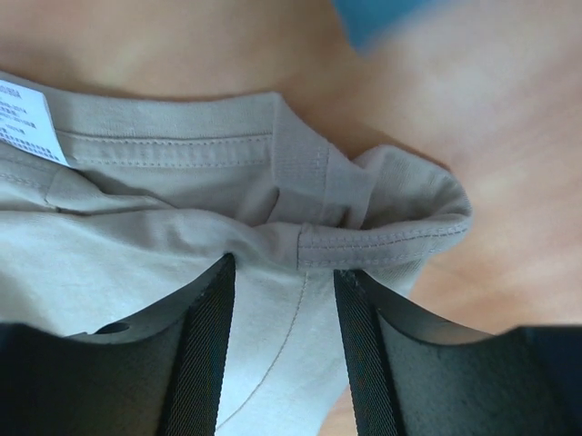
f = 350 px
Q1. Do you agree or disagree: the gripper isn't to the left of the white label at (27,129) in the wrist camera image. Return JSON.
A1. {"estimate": "agree"}

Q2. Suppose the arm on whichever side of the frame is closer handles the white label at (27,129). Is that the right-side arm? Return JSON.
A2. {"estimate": "no"}

